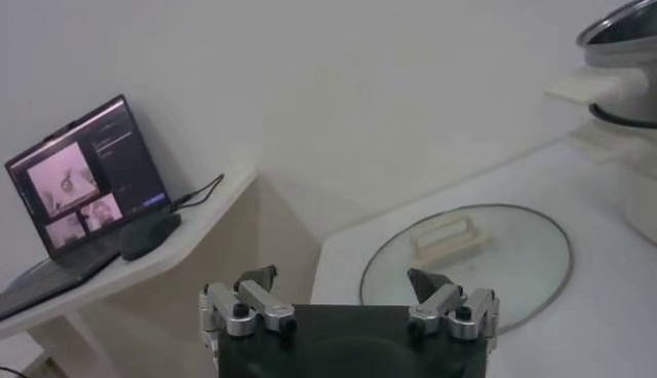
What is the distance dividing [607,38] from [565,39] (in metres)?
0.26

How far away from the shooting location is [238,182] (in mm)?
630

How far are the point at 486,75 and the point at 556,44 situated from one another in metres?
0.12

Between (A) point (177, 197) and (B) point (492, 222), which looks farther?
(A) point (177, 197)

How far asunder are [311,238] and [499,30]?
0.54 meters

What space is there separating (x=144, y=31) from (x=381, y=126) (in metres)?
0.48

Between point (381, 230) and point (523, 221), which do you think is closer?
point (523, 221)

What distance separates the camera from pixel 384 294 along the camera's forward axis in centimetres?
47.3

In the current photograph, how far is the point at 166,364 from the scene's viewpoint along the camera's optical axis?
3.044 ft

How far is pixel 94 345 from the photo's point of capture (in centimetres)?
92.6

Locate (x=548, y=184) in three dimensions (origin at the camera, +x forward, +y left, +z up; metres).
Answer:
(0.527, -0.344, 0.010)

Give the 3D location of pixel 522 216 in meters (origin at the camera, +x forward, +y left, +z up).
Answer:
(0.485, -0.278, -0.037)

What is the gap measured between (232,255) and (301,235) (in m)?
0.17

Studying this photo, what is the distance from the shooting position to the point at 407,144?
25.85 inches

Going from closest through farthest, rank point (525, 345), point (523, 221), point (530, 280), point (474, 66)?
point (525, 345) < point (530, 280) < point (523, 221) < point (474, 66)

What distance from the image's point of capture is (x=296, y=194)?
0.71m

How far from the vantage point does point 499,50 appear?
0.58 metres

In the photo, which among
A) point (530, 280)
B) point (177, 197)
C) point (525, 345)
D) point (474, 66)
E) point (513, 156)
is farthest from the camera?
point (177, 197)

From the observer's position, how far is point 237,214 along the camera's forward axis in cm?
74.3

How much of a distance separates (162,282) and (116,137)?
0.37 meters

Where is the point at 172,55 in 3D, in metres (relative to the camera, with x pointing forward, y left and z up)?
(0.631, 0.296, 0.253)

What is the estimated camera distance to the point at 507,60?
589 millimetres

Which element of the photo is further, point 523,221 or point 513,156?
point 513,156
